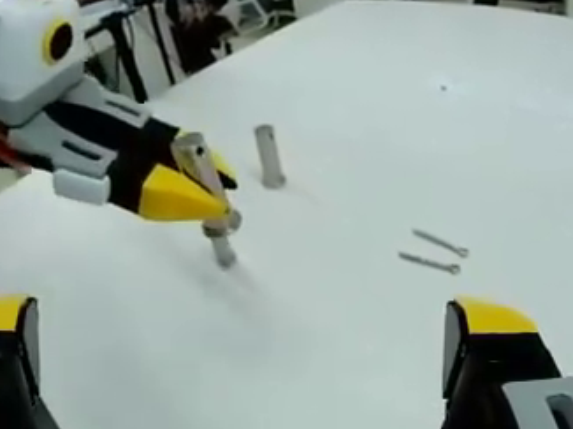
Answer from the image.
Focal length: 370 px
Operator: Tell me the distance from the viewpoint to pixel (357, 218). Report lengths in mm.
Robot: 333 mm.
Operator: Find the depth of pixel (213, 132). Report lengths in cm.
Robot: 49.8 cm.
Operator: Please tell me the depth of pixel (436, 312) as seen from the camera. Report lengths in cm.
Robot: 24.8 cm.
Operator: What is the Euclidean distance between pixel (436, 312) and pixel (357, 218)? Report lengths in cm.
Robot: 11.7 cm.
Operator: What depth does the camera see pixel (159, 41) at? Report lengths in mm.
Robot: 1746 mm.
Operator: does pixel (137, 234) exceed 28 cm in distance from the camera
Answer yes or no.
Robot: Yes.
